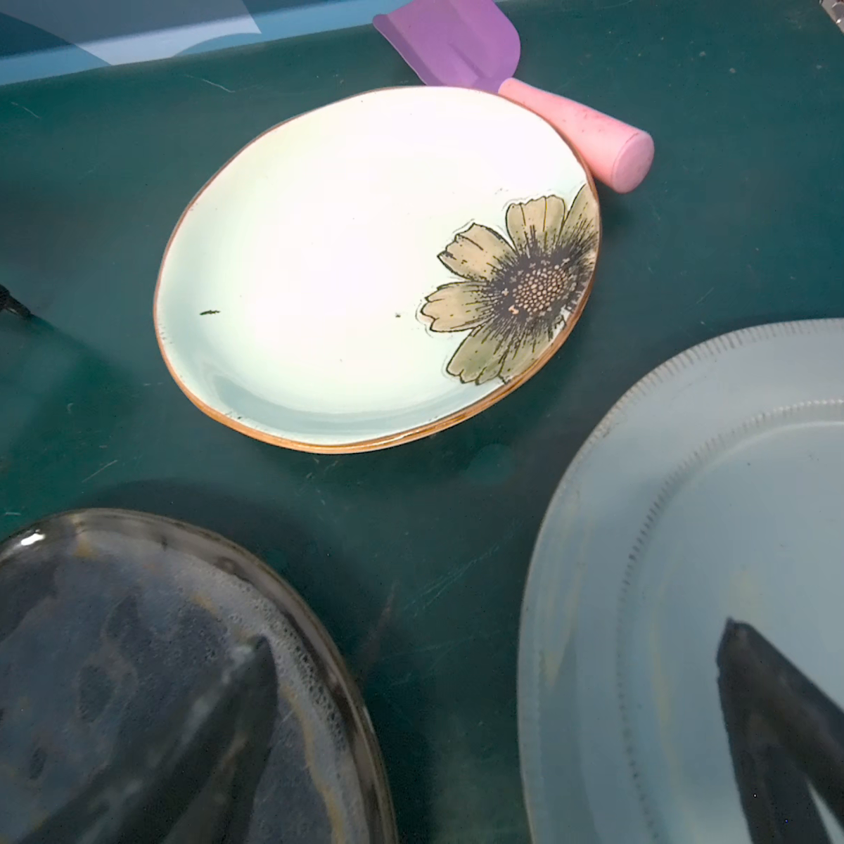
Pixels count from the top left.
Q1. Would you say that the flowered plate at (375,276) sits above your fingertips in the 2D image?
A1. Yes.

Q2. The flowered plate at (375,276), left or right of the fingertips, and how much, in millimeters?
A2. Left: 49 millimeters.

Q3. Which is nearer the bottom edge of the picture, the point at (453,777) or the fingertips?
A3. The point at (453,777).

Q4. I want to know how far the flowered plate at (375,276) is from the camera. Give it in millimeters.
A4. Roughly 223 millimeters.

